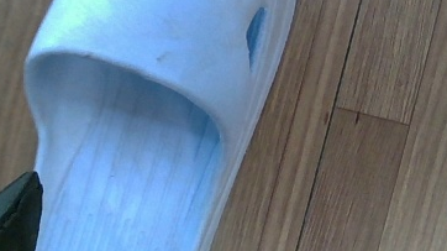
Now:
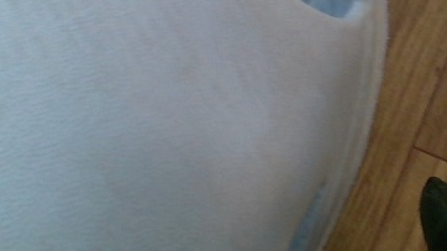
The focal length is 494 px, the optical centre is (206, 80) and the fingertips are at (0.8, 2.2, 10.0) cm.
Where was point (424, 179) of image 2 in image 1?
[336, 0]
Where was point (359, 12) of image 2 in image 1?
out of view
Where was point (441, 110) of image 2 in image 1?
out of view
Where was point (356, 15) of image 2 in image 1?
out of view
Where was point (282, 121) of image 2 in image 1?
out of view
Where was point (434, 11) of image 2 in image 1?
out of view
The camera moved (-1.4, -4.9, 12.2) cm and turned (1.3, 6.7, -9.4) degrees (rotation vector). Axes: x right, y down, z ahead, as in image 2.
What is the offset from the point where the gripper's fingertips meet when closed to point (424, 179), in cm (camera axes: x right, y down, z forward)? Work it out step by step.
In image 1: (336, 0)
Lens distortion: small
With the camera's turn undone = (336, 0) rotated by (-1.3, -6.7, 9.4) degrees = (286, 30)
Parallax in y = 30 - 179 = -149 px
Pixels from centre = 30 - 80 = -50 px
Depth = (focal length * move down - pixels from centre * move ahead) / parallax = (494 * (-4.9) - (-50) * 12.2) / (-149) = (-2420.6 - (-610)) / (-149) = -1810.6 / (-149) = 12.2 cm
Right of the camera = (x - centre x) * depth / focal length = (424 - 206) * 12.2 / 494 = 5.4 cm
Down from the camera = (y - centre y) * depth / focal length = (179 - 80) * 12.2 / 494 = 2.4 cm
Offset = (right, down, depth) - fingertips = (5.4, 2.4, 12.2) - (0.8, 2.2, 10.0) = (4.6, 0.2, 2.2) cm
Between the fingers? no
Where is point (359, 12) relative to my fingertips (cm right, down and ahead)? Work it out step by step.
In image 1: out of view, so can't triangulate
Estimated depth ~ 9.1 cm
Right of the camera = (x - centre x) * depth / focal length = (359 - 206) * 9.1 / 494 = 2.8 cm
Down from the camera = (y - centre y) * depth / focal length = (12 - 80) * 9.1 / 494 = -1.3 cm
Offset = (right, down, depth) - fingertips = (2.8, -1.3, 9.1) - (0.8, 2.2, 10.0) = (2.0, -3.5, -0.9) cm
Between the fingers? no
